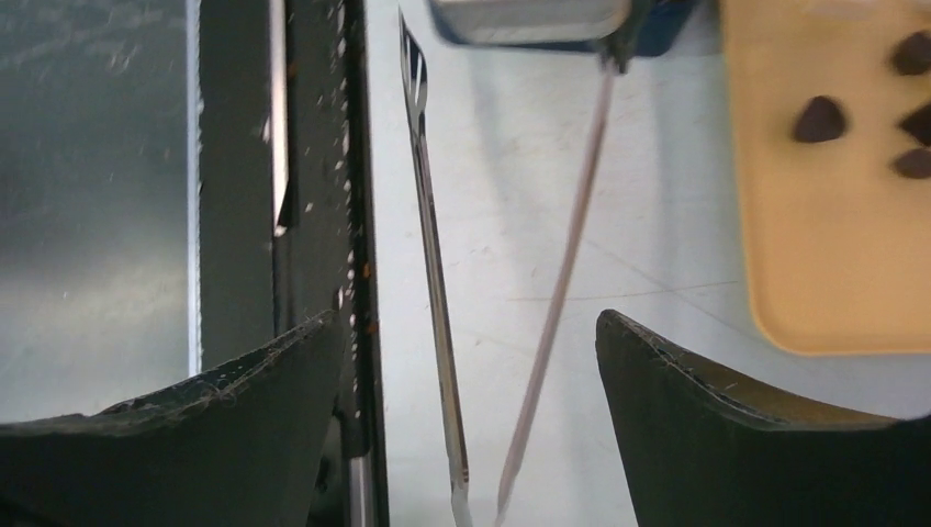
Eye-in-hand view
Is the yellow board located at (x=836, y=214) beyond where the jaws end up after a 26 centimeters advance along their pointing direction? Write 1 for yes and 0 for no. 0
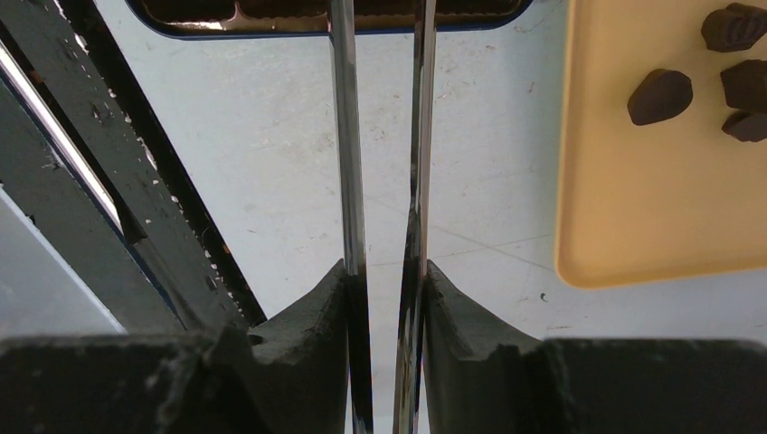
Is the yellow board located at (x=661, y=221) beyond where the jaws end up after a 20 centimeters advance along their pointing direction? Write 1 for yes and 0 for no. 0
